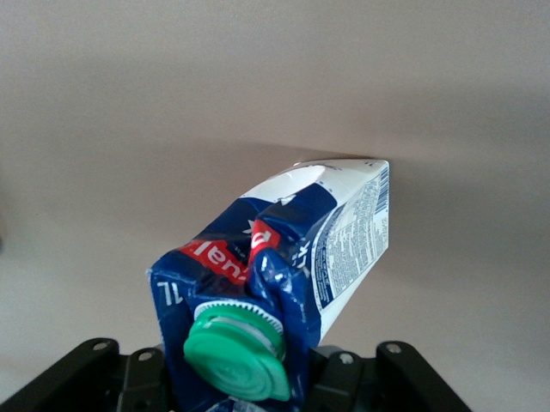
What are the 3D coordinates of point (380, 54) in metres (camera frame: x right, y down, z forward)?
(0.069, -0.102, 0.220)

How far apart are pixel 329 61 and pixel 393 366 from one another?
195mm

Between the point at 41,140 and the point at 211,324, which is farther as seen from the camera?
the point at 41,140

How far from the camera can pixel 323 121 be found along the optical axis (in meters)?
0.248

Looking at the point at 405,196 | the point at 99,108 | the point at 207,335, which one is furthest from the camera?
the point at 99,108

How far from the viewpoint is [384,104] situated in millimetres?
233

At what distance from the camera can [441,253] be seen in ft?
0.907

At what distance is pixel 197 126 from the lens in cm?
27.2

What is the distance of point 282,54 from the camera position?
0.233 m

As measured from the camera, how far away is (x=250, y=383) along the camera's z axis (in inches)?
3.78

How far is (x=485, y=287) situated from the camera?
282mm

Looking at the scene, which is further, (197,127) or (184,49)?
(197,127)

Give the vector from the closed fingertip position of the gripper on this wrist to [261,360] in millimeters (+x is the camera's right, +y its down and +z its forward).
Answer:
(7, -18, -73)

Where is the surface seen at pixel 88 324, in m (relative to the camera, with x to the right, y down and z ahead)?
(-0.250, 0.156, 0.437)

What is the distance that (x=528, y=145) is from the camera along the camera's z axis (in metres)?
0.225

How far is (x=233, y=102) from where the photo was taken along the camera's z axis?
0.256 metres

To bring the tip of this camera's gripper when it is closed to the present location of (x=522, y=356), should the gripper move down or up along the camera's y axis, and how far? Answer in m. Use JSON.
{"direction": "down", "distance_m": 0.080}

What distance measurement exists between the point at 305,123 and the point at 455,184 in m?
0.122

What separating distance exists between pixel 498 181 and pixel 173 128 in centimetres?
25.6

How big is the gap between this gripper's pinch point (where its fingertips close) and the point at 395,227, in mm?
161

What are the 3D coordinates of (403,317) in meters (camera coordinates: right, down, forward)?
(0.120, 0.105, 0.316)

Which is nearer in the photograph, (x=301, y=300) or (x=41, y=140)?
(x=301, y=300)

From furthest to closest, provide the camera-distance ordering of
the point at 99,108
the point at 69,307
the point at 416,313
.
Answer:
the point at 69,307
the point at 416,313
the point at 99,108

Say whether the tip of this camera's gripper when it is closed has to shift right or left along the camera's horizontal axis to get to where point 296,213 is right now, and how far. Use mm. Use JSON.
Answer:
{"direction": "right", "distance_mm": 18}

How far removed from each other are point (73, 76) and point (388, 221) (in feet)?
0.950

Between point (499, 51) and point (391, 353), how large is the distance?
0.201m

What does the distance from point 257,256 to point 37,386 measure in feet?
0.242
